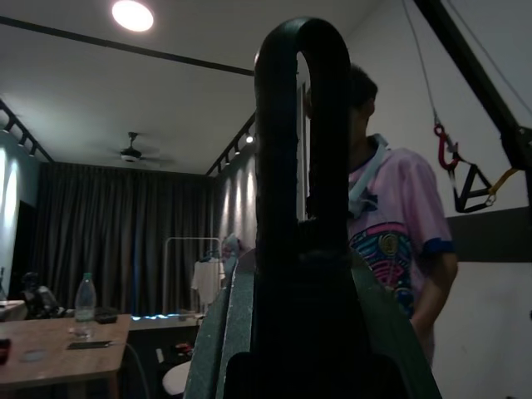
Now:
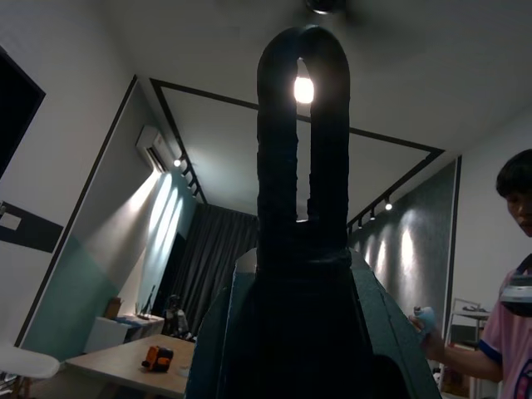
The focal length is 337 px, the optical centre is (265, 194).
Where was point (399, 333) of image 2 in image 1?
on the gripper
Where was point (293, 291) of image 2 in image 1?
on the gripper
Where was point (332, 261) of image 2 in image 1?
on the gripper
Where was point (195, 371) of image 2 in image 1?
on the gripper
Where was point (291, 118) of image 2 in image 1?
on the gripper
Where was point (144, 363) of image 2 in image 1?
out of view
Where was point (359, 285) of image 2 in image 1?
on the gripper
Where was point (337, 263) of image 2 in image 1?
on the gripper
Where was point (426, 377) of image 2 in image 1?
on the gripper
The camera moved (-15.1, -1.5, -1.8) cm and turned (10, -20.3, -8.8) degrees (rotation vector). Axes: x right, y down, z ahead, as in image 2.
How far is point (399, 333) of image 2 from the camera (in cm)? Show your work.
Same point in image 1: it moves with the camera, so can't triangulate
Depth ≈ 6.9 cm
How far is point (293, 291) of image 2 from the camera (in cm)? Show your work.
Same point in image 1: it moves with the camera, so can't triangulate
Depth ≈ 7.5 cm
